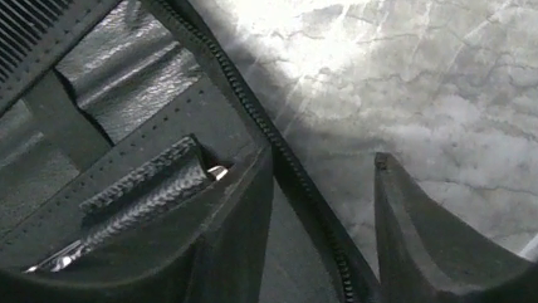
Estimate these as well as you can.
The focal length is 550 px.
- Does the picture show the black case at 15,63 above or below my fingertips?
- above
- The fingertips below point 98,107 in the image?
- yes
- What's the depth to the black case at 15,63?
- 0.168 m
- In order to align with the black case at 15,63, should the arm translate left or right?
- left
